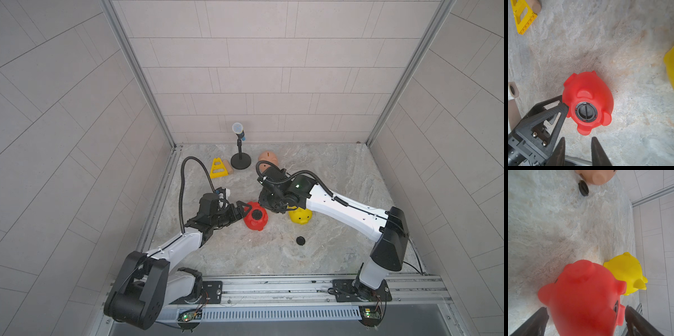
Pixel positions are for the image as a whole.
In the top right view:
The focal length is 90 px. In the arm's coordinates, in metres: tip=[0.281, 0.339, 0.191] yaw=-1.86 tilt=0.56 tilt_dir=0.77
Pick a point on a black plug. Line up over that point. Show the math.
Black plug: pixel (586, 112)
Where the gripper would land: (600, 110)
Offset right in the picture: about -0.027 m
Offset up in the picture: about -0.010 m
Picture right, in the arm's axes = (cos(yaw), sin(yaw)) = (cos(-1.86), sin(-1.86)) = (-0.285, -0.958)
Picture up, in the arm's axes = (-sin(yaw), cos(yaw)) = (0.958, -0.285)
Move = offset right * picture right + offset up * picture up = -0.027 * (-0.285, -0.958) + (-0.010) * (0.958, -0.285) = (-0.002, 0.029) m
Target = tip + move = (0.281, 0.339) + (-0.002, 0.029) = (0.279, 0.368) m
Distance to move = sqrt((-0.002)^2 + 0.029^2) = 0.029 m
Lined up to begin with (within 0.02 m)? 0.029 >= 0.02, so no
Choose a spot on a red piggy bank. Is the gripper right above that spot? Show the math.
Red piggy bank: pixel (590, 89)
Where the gripper would land: (600, 110)
Offset right in the picture: about -0.018 m
Offset up in the picture: about 0.033 m
Picture right, in the arm's axes = (cos(yaw), sin(yaw)) = (cos(-1.86), sin(-1.86)) = (-0.285, -0.958)
Picture up, in the arm's axes = (-sin(yaw), cos(yaw)) = (0.958, -0.285)
Move = offset right * picture right + offset up * picture up = -0.018 * (-0.285, -0.958) + 0.033 * (0.958, -0.285) = (0.037, 0.008) m
Target = tip + move = (0.281, 0.339) + (0.037, 0.008) = (0.318, 0.347) m
Distance to move = sqrt(0.037^2 + 0.008^2) = 0.038 m
Lined up (within 0.02 m)? 0.038 >= 0.02, so no
